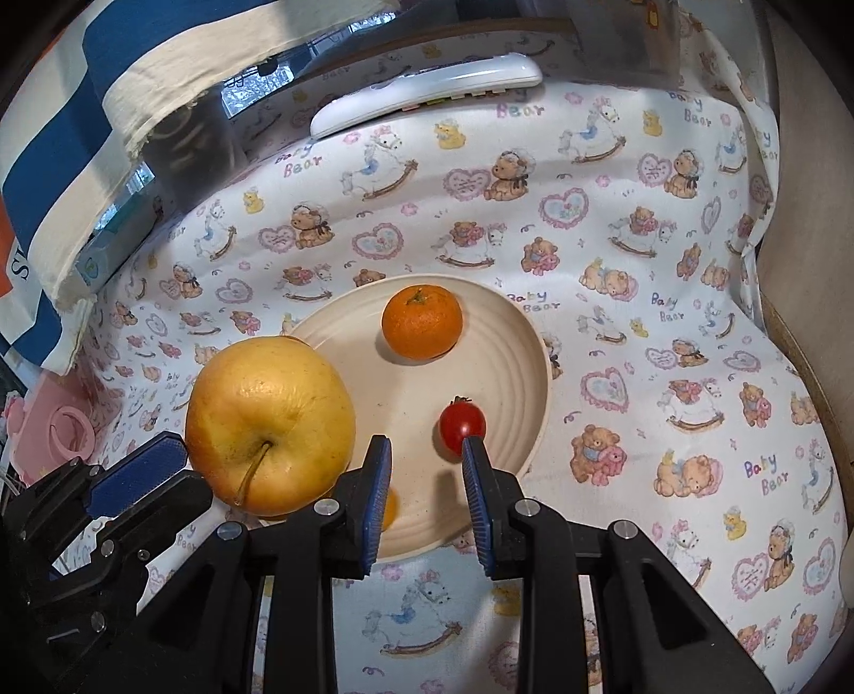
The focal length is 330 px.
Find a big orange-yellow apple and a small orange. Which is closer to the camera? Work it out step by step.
Big orange-yellow apple: at (271, 418), depth ≈ 11.9 cm
Small orange: at (422, 319), depth ≈ 18.9 cm
Comparison: 11.9 < 18.9
Closer: big orange-yellow apple
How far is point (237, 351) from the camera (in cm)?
12.7
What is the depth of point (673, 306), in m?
0.217
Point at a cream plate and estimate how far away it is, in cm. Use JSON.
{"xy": [499, 364], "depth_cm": 18.8}
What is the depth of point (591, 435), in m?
0.149
